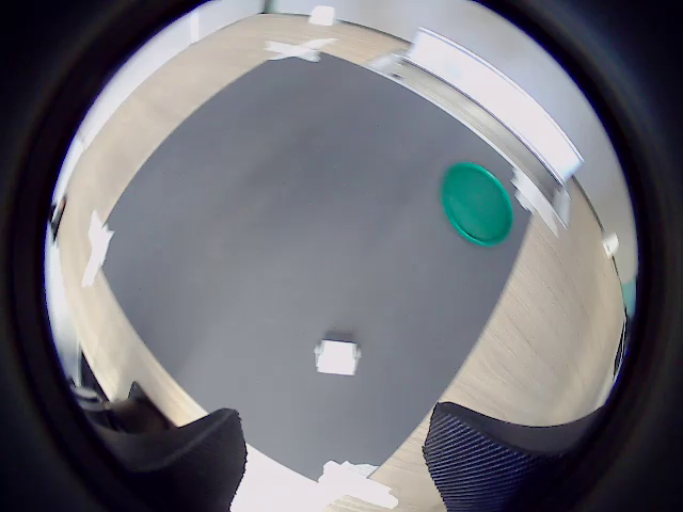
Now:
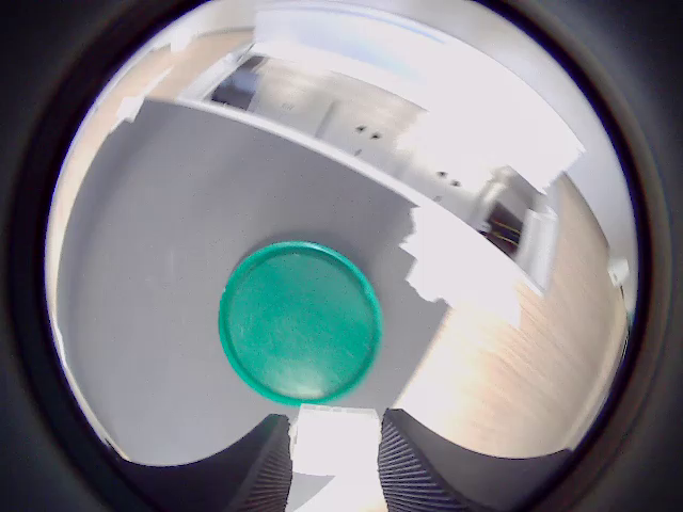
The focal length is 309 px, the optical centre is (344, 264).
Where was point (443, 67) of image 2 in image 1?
[518, 108]
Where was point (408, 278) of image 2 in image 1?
[515, 195]
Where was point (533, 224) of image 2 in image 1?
[557, 197]
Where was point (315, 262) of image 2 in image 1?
[483, 176]
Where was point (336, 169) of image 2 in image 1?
[482, 142]
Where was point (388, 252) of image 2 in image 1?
[508, 182]
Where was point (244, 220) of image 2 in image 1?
[447, 148]
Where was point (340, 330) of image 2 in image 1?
[496, 208]
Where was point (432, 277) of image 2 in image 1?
[524, 198]
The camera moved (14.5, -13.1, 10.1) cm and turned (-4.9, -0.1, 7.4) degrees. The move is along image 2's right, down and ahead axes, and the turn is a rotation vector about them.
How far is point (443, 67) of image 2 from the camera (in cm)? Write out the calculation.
Same point in image 1: (518, 108)
Lens distortion: too large to triangulate
Estimated depth ≈ 15.6 cm
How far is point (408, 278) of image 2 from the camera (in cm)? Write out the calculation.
Same point in image 1: (515, 195)
Lens distortion: too large to triangulate
Estimated depth ≈ 16.2 cm
